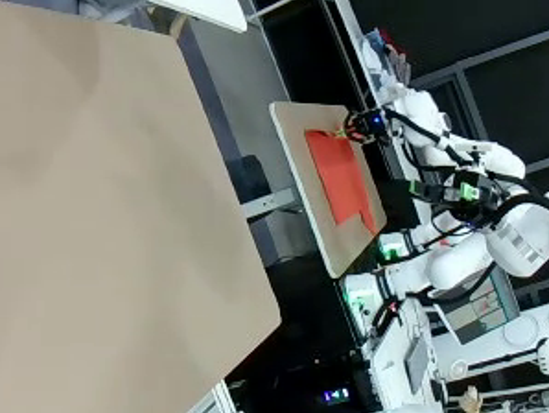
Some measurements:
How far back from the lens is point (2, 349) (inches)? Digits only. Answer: 23.7
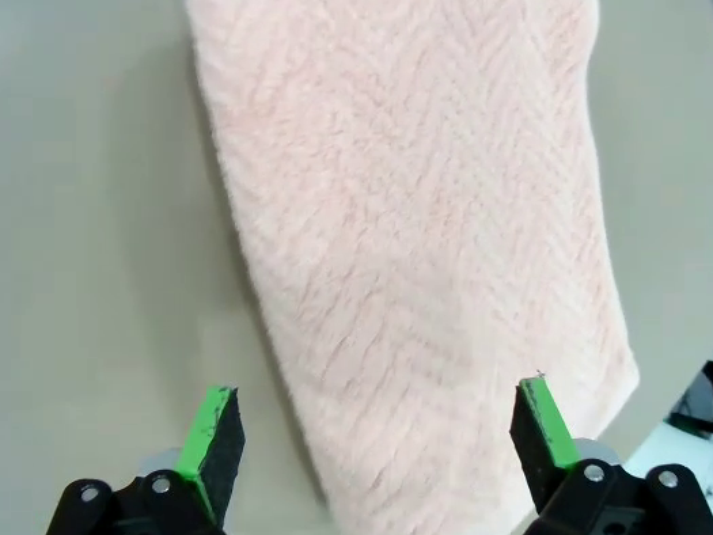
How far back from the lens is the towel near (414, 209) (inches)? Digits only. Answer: 6.5
